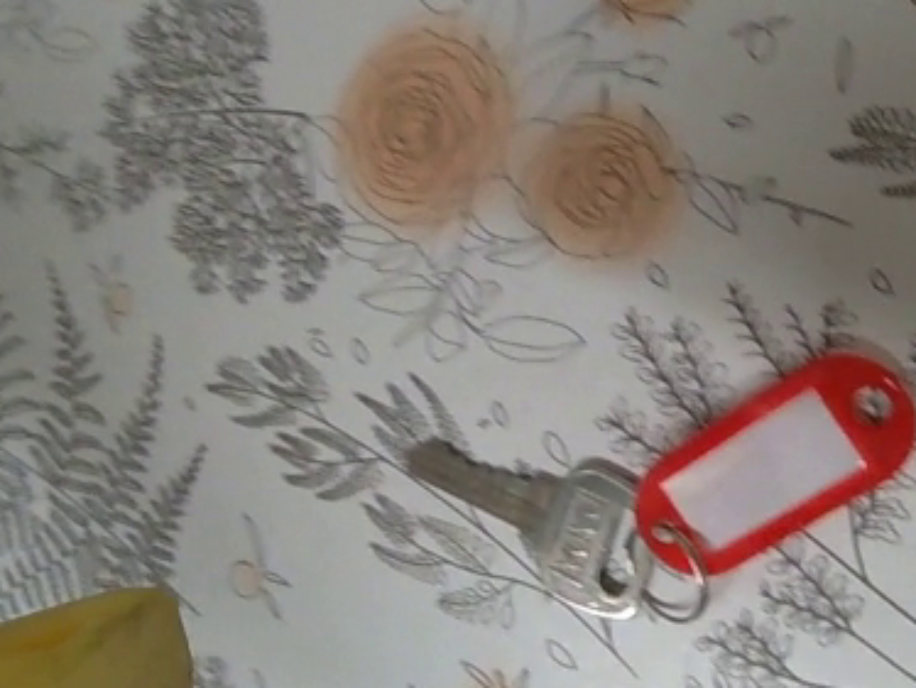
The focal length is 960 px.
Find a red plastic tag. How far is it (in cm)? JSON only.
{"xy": [821, 437], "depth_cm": 14.9}
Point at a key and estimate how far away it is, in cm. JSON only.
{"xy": [576, 520], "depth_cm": 17.2}
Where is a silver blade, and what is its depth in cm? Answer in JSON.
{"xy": [515, 498], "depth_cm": 17.7}
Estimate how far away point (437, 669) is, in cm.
18.4
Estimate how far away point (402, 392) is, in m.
0.191
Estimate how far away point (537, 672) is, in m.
0.174
